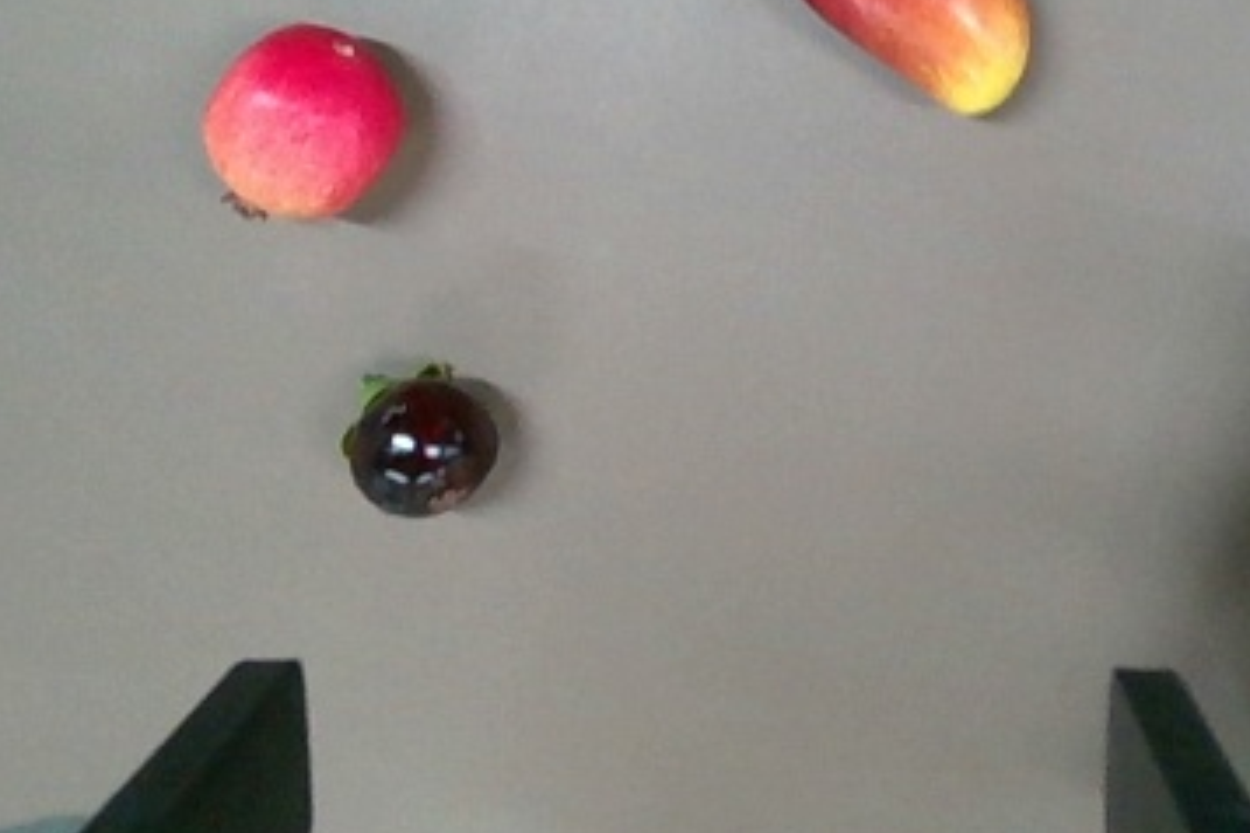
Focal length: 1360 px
Q1. What width must the gripper clear to close on the small dark fruit seen at (425, 439) (cm)? No need to be exact. Number only.
A1. 6

Q2. For a two-finger grasp, how wide is the pinkish-red round fruit seen at (302, 120) (cm)? No need to be exact. Number only.
A2. 8

Q3. Say the depth of the small dark fruit seen at (425, 439). Report lengths in cm. No need to be exact. Number only.
A3. 56

